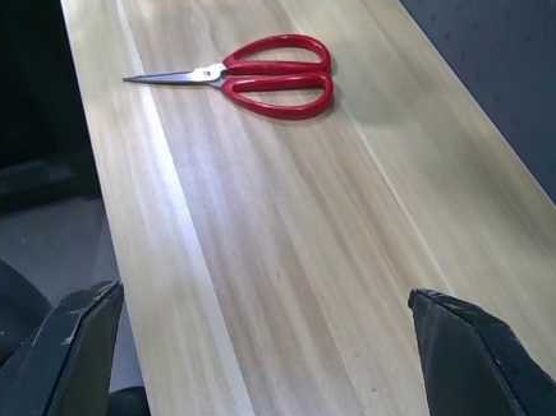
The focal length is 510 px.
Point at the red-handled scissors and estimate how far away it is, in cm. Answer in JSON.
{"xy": [275, 74], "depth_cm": 41.3}
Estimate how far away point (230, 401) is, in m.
0.281
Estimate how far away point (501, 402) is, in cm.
8.5
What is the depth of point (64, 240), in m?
1.102
